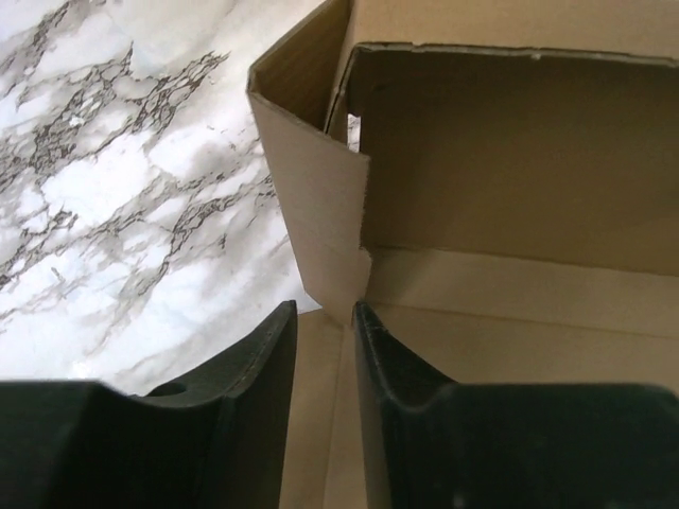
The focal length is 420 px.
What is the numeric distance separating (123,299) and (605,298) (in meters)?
0.232

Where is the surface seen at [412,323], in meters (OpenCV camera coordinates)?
(0.031, 0.029, 0.187)

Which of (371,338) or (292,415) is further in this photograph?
(292,415)

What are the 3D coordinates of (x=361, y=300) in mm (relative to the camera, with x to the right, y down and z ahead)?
(7, 15, 157)

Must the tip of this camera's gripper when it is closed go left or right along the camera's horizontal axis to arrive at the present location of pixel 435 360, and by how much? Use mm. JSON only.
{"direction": "right", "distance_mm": 48}

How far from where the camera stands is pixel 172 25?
0.808 feet

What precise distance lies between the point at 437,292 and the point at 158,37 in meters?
0.218

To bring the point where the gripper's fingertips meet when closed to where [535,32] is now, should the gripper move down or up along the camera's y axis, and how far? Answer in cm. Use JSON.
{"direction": "up", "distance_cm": 5.8}

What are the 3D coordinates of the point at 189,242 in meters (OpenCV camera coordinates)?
(-0.078, -0.009, 0.211)

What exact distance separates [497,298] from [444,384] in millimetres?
123

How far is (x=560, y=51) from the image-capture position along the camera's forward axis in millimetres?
69

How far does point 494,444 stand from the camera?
0.031m

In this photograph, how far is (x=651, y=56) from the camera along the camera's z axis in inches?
2.65

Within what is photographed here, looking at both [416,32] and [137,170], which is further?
[137,170]

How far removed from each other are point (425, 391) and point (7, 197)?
248 mm

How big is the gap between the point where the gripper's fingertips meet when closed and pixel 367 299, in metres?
0.048

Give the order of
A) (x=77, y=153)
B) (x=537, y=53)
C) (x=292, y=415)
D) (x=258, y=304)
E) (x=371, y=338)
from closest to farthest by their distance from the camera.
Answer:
(x=537, y=53) → (x=371, y=338) → (x=292, y=415) → (x=258, y=304) → (x=77, y=153)

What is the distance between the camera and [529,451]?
0.030 metres

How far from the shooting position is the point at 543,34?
0.231 ft

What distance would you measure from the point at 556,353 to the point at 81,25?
12.54 inches

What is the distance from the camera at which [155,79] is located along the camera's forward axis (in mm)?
237

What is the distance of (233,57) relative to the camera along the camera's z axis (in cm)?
24.0

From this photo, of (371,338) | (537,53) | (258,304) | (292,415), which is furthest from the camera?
(258,304)

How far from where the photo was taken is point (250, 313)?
0.662ft

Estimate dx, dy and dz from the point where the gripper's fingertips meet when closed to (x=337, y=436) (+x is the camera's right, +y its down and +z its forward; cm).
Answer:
(0.4, 5.7, 2.9)

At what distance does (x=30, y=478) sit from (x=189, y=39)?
10.54 inches
